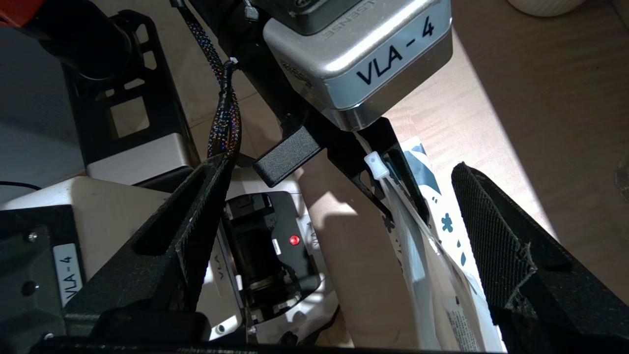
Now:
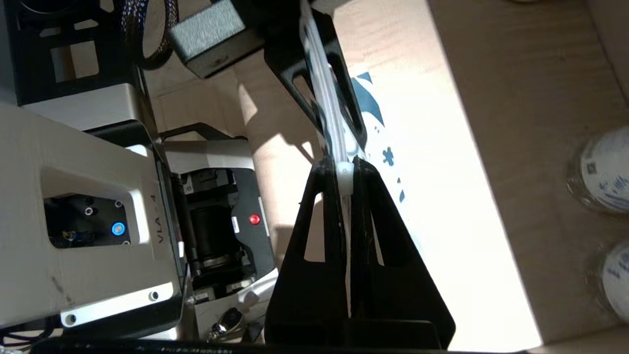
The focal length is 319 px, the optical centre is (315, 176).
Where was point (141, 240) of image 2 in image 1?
[206, 279]
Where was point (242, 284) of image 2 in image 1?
[287, 303]
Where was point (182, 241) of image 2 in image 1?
[239, 274]
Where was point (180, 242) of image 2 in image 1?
[237, 275]
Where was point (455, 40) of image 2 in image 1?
[486, 62]
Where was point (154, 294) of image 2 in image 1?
[220, 327]
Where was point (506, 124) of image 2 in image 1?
[547, 139]
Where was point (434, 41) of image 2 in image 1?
[464, 66]
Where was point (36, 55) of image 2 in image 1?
[95, 117]
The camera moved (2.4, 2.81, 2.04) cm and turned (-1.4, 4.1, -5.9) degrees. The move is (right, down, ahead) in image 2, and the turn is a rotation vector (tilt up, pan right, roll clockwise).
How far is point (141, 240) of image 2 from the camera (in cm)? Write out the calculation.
Same point in image 1: (206, 279)
Lens distortion: small
Corrected for the turn = (206, 279) rotated by (1.4, -4.1, 5.9) degrees = (171, 260)
Shift in x = 171 - 141 = 30 px
Pixels from centre = 171 - 315 = -144 px
Depth = (focal length * move right - pixels from centre * move ahead) / shift = (319 * 2.4 - (-144) * 2.04) / 30 = (765.6 - (-293.76)) / 30 = 1059.36 / 30 = 35.3 cm
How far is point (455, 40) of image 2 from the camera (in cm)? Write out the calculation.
Same point in image 1: (486, 62)
Lens distortion: small
Corrected for the turn = (486, 62) rotated by (1.4, -4.1, 5.9) degrees = (470, 74)
Shift in y = 74 - 40 = 34 px
Pixels from centre = 74 - 176 = -102 px
Depth = (focal length * move down - pixels from centre * move ahead) / shift = (319 * 2.81 - (-102) * 2.04) / 34 = (896.39 - (-208.08)) / 34 = 1104.47 / 34 = 32.5 cm
